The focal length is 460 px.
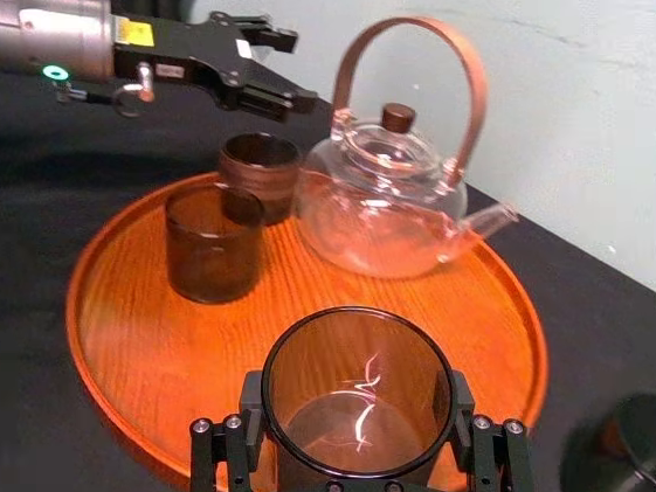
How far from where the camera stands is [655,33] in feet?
1.281

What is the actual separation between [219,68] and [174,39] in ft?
0.129

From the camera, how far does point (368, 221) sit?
1.137ft

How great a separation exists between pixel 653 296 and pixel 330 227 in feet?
1.049

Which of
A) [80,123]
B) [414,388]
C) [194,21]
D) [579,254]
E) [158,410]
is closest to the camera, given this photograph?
[414,388]

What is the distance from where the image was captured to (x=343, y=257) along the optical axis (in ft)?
1.191

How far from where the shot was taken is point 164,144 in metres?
0.512

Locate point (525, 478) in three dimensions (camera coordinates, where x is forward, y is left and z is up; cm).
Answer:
(13.8, -6.0, -7.1)

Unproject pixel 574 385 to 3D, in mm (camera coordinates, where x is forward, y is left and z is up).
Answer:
(317, -173, -98)

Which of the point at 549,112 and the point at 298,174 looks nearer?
the point at 298,174

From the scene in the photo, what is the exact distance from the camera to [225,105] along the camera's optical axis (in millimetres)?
354

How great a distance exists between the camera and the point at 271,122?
2.019 feet

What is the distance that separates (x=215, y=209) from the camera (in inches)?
13.99

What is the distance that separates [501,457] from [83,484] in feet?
0.619

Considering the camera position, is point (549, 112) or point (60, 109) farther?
point (60, 109)

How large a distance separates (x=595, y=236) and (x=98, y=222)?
0.479 metres

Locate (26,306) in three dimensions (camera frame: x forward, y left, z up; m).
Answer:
(0.297, 0.193, -0.039)

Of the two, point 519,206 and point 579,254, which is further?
point 519,206

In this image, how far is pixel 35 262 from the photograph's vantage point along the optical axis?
1.085ft

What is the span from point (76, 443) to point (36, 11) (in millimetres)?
257

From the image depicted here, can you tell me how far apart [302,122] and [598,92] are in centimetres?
35.4

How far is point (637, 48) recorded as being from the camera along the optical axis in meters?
0.403

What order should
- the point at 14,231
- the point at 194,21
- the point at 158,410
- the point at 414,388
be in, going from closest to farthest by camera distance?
the point at 414,388 < the point at 158,410 < the point at 14,231 < the point at 194,21
